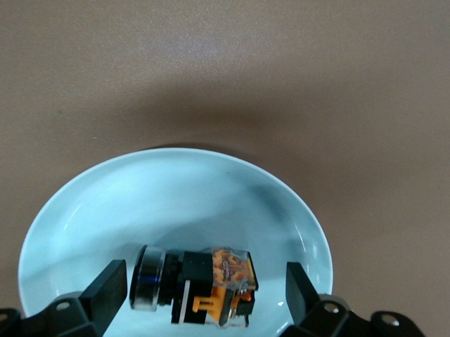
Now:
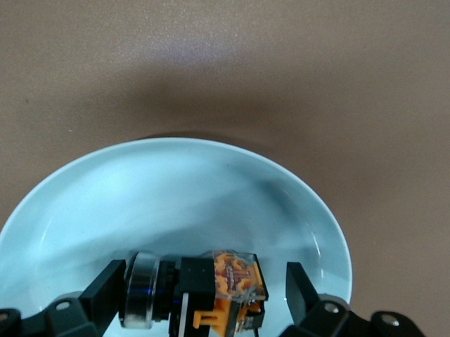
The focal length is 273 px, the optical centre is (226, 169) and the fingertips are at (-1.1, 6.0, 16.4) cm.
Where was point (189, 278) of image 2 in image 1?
[190, 268]
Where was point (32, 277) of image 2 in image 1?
[52, 263]
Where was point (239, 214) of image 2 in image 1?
[236, 216]
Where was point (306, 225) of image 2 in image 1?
[295, 228]
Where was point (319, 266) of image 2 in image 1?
[305, 263]
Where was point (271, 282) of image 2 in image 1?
[262, 276]
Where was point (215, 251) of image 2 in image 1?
[214, 248]
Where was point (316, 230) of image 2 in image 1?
[303, 233]
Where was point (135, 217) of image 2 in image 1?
[146, 214]
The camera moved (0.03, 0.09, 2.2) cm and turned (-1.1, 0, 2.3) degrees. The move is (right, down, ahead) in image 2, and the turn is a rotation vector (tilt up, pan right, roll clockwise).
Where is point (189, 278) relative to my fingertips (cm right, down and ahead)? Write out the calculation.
In image 1: (190, 268)
Lens distortion: small
With the camera's turn undone = (190, 268) rotated by (1.1, 0, -2.3) degrees = (194, 263)
Parallax in y = 263 − 278 = -15 px
Pixels from centre = 263 − 169 = 94 px
Depth = (focal length × move down − pixels from centre × move ahead) ÷ parallax = (273 × 0.09 − 94 × 2.2) ÷ (-15) = (24.57 − 206.8) ÷ (-15) = -182.23 ÷ (-15) = 12.1 cm
Right of the camera = (x − centre x) × depth ÷ focal length = (189 − 226) × 12.1 ÷ 273 = -1.6 cm
Down from the camera = (y − centre y) × depth ÷ focal length = (278 − 169) × 12.1 ÷ 273 = 4.8 cm
From the fingertips = (right, down, depth) − fingertips = (-1.6, 4.8, 12.1) − (-1.1, 6.0, 16.4) = (-0.5, -1.2, -4.3) cm
Between the fingers? maybe
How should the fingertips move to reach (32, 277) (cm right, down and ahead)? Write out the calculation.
In image 1: (52, 263)
Lens distortion: small
With the camera's turn undone = (52, 263) rotated by (1.1, 0, -2.3) degrees = (57, 264)
Parallax in x = 57 − 32 = 25 px
Pixels from centre = 57 − 226 = -169 px
Depth = (focal length × move right − pixels from centre × move ahead) ÷ parallax = (273 × 0.03 − (-169) × 2.2) ÷ 25 = (8.19 − (-371.8)) ÷ 25 = 379.99 ÷ 25 = 15.2 cm
Right of the camera = (x − centre x) × depth ÷ focal length = (32 − 226) × 15.2 ÷ 273 = -10.8 cm
Down from the camera = (y − centre y) × depth ÷ focal length = (277 − 169) × 15.2 ÷ 273 = 6.0 cm
From the fingertips = (right, down, depth) − fingertips = (-10.8, 6.0, 15.2) − (-1.1, 6.0, 16.4) = (-9.7, 0.0, -1.2) cm
Between the fingers? no
